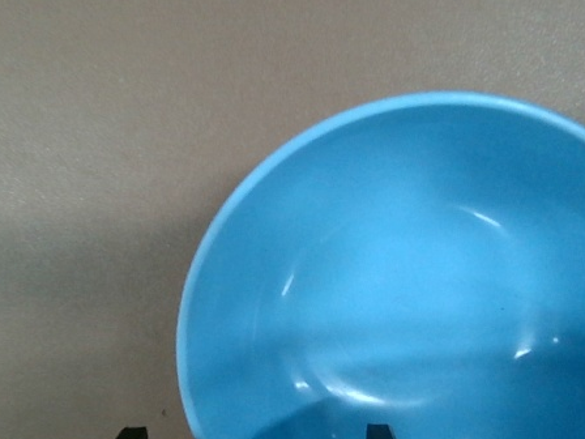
Input: Please tell me the depth of point (x=34, y=153) as seen from the camera. Measure in cm. Return JSON.
Output: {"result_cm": 18.7}
Input: Determine whether point (x=242, y=45) is located at a distance greater than 30 centimeters from the camera. Return JSON.
Output: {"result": false}
Input: How far is point (x=316, y=269) from me, looking through this camera in cm? Return JSON.
Output: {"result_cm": 16.7}
Input: please estimate depth for point (x=543, y=403)
Measure in cm. Return JSON.
Output: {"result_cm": 15.9}
Input: the depth at point (x=473, y=265) in cm? Return JSON.
Output: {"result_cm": 16.7}
